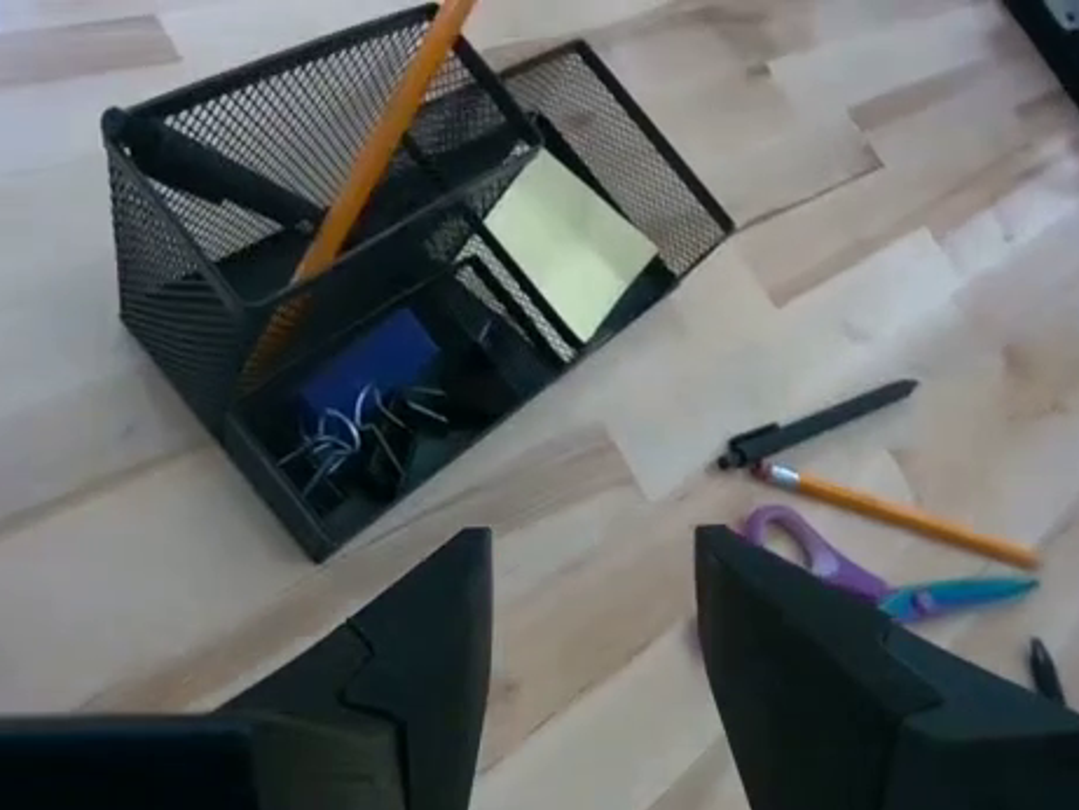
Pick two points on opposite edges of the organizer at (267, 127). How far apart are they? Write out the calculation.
True span ≈ 13.3 cm
Edges: (262, 59), (526, 399)
Span in the image = √((526 − 262)² + (399 − 59)²) = 430 px
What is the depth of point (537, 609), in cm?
27.5
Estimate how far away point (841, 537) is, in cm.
34.6
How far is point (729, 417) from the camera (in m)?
0.34
